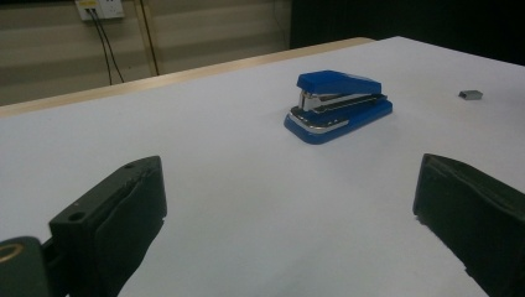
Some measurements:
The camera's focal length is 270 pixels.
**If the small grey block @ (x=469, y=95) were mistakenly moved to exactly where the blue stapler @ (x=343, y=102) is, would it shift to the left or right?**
left

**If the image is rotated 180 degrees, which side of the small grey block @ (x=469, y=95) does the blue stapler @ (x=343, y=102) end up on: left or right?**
right

